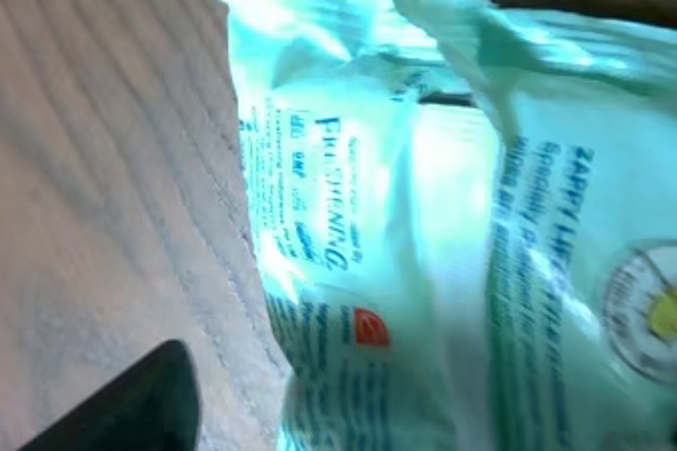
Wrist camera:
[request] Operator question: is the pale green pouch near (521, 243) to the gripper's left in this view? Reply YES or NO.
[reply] NO.
